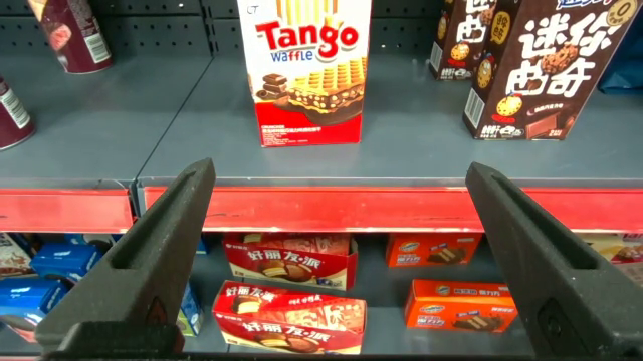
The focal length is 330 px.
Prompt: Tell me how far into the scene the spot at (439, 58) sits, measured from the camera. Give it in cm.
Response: 43.3 cm.

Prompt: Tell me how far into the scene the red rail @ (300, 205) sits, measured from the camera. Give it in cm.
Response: 29.8 cm.

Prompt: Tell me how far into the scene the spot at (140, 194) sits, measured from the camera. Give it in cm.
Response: 29.7 cm.

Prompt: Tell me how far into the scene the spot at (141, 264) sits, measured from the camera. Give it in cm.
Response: 7.9 cm.

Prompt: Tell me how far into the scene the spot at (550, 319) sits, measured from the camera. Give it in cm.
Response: 7.9 cm.

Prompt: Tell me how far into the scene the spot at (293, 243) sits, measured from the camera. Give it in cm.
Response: 60.3 cm.

